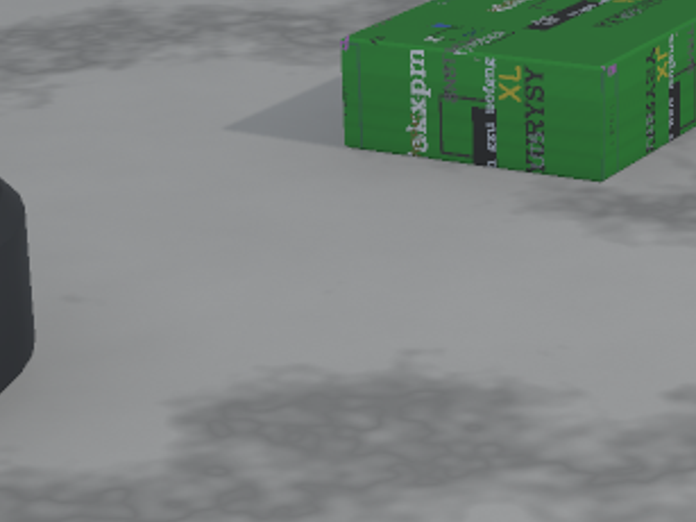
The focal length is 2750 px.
> What is the depth value of the spot at (x=406, y=123) in mm?
667 millimeters.
> Estimate the extra distance from the camera to the spot at (x=450, y=148) compared with the spot at (x=14, y=246). I need it in mm.
140 millimeters.
> Compute the depth of the spot at (x=669, y=28) in camera coordinates. I need it in mm.
667 millimeters.
